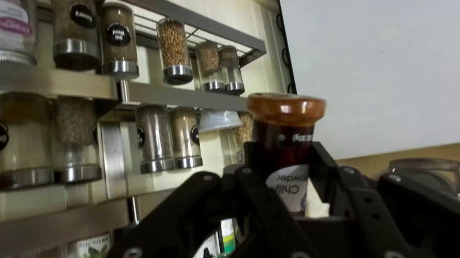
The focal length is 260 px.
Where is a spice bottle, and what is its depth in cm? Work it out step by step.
Location: (178, 74)
Edge pixels: (160, 53), (188, 49)
Apparent span = √((188 − 160)² + (53 − 49)²) = 28 px
True span ≈ 4.1 cm
Depth = focal length × true span / apparent span = 260 × 4.1 / 28 = 38.1 cm
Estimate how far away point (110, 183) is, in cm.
33.9
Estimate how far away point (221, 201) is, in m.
0.117
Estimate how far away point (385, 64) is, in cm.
55.3
